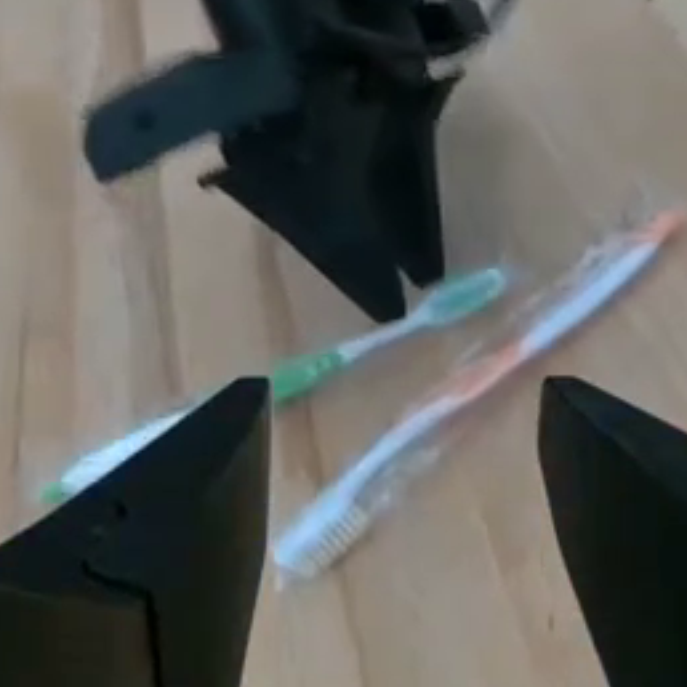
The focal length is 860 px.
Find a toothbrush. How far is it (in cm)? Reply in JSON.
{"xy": [355, 499], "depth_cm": 28.3}
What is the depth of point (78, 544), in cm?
6.3
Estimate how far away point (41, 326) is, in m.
0.374
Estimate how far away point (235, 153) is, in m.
0.263
